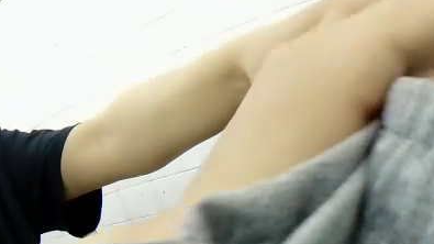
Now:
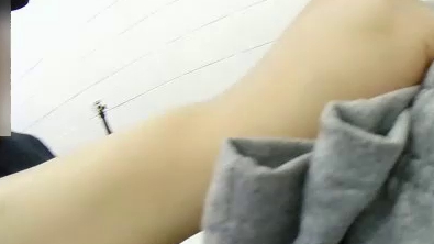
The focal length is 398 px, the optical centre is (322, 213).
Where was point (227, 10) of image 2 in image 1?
[186, 41]
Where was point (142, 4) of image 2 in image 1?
[101, 35]
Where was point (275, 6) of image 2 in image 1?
[233, 36]
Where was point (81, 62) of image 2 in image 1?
[41, 92]
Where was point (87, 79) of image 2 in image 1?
[46, 111]
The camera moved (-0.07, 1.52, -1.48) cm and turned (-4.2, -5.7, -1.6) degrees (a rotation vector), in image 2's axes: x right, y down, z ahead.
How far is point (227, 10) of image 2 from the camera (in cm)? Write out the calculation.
Same point in image 1: (186, 41)
Lens distortion: too large to triangulate
Estimated depth ≈ 159.6 cm
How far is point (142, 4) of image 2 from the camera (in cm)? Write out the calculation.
Same point in image 1: (101, 35)
Lens distortion: too large to triangulate
Estimated depth ≈ 164.3 cm
